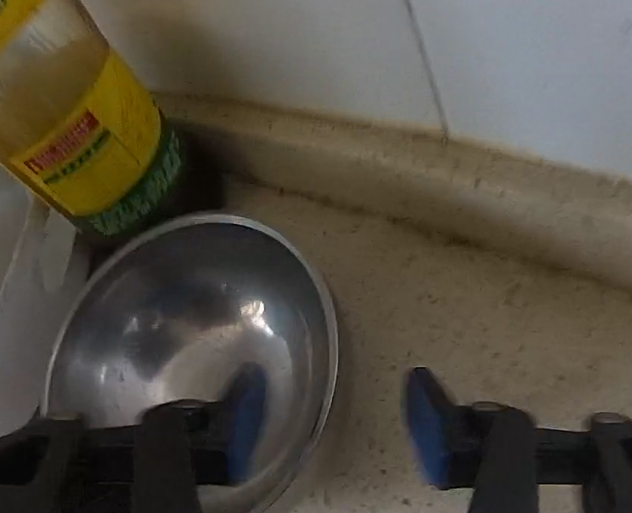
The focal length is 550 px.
Estimate depth: the spot at pixel column 173, row 459. Reply in plain English.
=> Around 8 cm.
what is distance of the spot at pixel column 34, row 329 to the camera
Reply in plain English.
=> 23 cm or so.
How much distance lies between the spot at pixel column 34, row 329 and the spot at pixel column 2, row 398, point to point? Reply in plain English.
=> My estimate is 4 cm.
Which has the larger distance to the camera, the spot at pixel column 117, row 446 or the spot at pixel column 628, row 265? Reply in plain English.
=> The spot at pixel column 628, row 265 is further away.
For this photo, is the spot at pixel column 2, row 398 or the spot at pixel column 271, row 274 closer to the camera? Reply in plain English.
=> The spot at pixel column 271, row 274 is nearer.
distance camera the spot at pixel column 576, row 1
Reply in plain English.
=> It's about 12 cm away.
